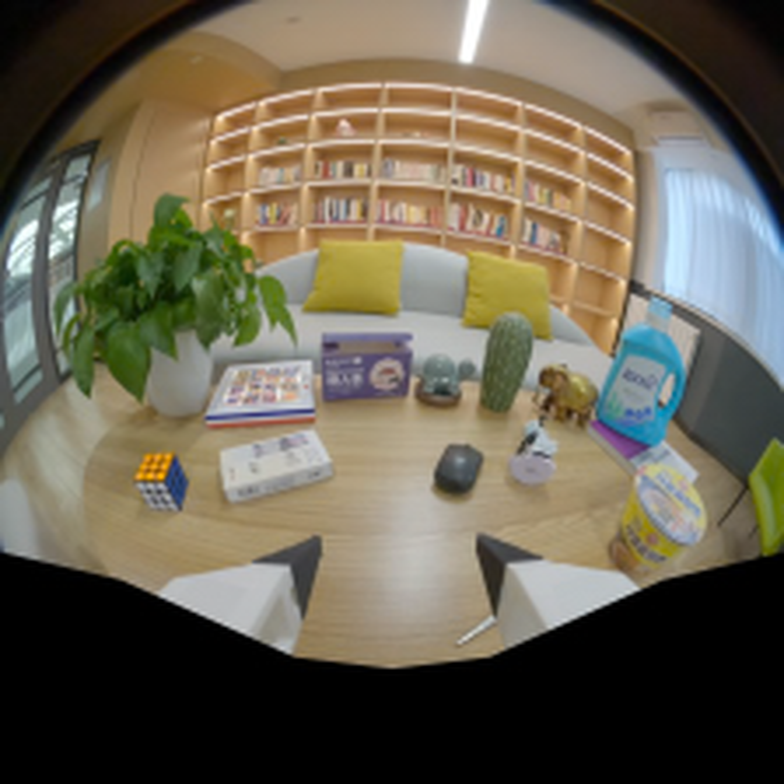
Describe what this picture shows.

A wide-angle view from a gripper shows a wooden table with assorted household items on it, with a pale sofa and lit bookshelves behind.

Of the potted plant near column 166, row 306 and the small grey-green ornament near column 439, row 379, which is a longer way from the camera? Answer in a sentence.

Checking the potted plant near column 166, row 306 against the small grey-green ornament near column 439, row 379, the farther from the camera turns out to be the small grey-green ornament.

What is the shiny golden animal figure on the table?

An elephant figurine.

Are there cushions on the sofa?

Yes, there are.

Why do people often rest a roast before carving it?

Resting helps the meat hold on to its juices when it is cut.

